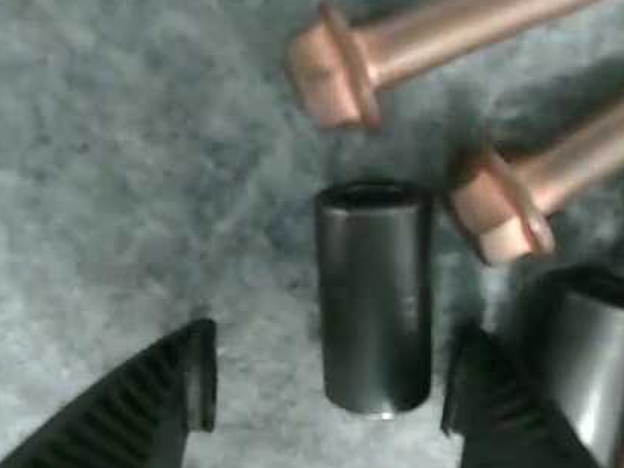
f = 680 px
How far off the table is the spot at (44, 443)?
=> 3.1 cm
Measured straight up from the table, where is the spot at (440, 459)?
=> 0.0 cm
